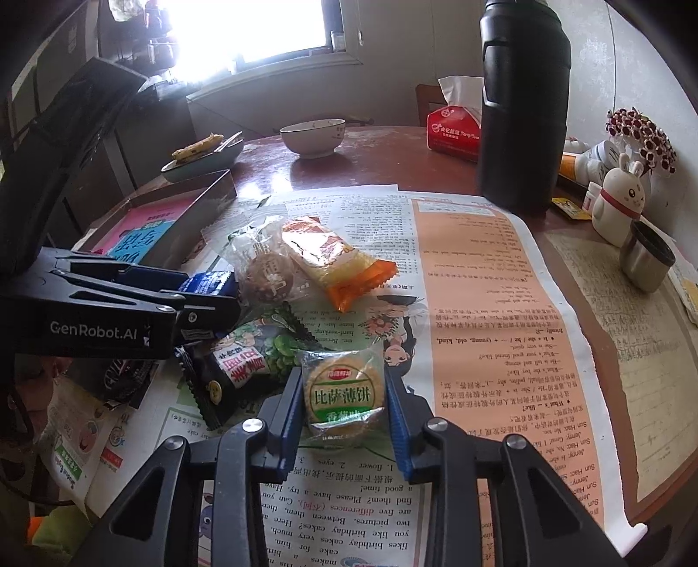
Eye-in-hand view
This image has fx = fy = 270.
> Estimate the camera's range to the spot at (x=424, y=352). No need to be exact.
5 inches.
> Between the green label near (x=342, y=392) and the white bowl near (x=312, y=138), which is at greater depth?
The white bowl.
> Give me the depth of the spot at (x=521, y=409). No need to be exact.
4 inches.
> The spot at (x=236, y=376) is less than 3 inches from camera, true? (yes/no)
No.
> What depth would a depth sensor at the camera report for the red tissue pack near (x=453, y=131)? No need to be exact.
14 inches.
